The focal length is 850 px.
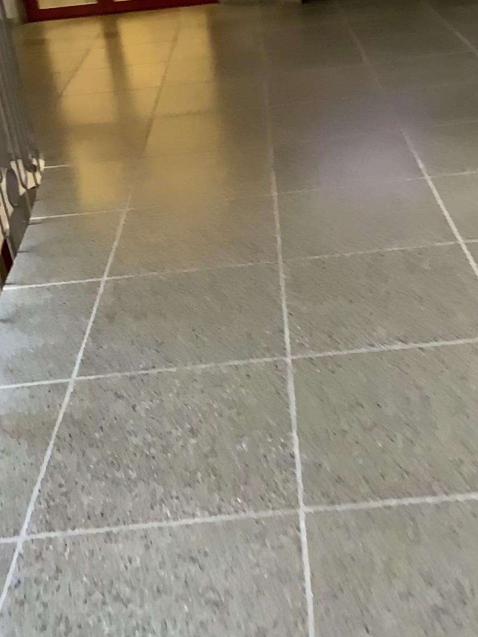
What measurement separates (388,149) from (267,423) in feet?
6.99

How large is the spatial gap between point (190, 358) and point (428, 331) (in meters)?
0.76

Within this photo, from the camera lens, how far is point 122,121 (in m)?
4.95

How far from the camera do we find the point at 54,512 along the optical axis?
2193mm

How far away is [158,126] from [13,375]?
7.98 ft

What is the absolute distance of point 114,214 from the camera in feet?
12.5

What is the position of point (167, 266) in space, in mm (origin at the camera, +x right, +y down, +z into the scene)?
(-280, -202, 3321)

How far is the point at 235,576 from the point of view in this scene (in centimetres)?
194

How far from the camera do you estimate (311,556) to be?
1.96 m

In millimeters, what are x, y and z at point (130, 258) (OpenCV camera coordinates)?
(-433, -240, 3420)

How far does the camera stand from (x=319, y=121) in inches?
180

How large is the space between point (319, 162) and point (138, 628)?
2698mm

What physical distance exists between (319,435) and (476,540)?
0.54m

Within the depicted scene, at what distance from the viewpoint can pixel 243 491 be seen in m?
2.18

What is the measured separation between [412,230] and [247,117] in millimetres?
1780

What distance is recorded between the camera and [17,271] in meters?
3.42

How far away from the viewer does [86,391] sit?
2.66 metres

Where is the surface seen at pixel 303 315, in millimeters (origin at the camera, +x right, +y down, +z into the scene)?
(219, -13, 2889)
